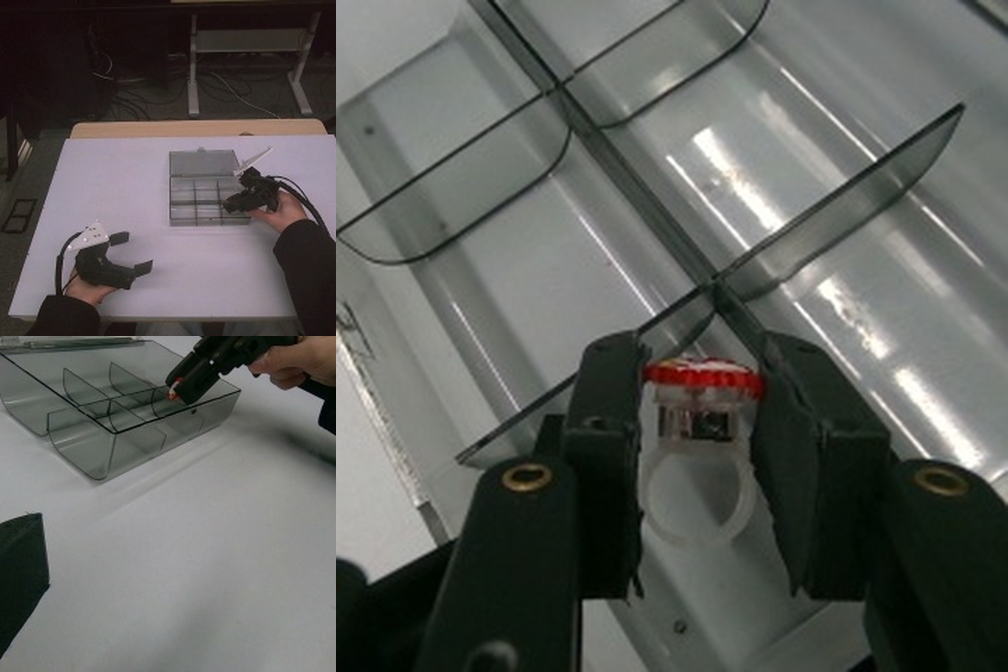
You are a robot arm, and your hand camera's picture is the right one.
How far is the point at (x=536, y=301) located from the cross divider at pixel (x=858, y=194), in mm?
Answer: Close to 76 millimeters.
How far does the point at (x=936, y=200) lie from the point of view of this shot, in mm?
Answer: 142 millimeters from the camera.
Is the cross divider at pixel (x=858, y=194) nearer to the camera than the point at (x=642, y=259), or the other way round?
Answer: The cross divider at pixel (x=858, y=194), by the look of it.
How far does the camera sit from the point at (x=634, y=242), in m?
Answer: Roughly 0.15 meters from the viewpoint.
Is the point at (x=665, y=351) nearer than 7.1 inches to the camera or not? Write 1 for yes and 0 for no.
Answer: 1
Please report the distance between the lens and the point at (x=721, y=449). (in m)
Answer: About 0.09 meters.
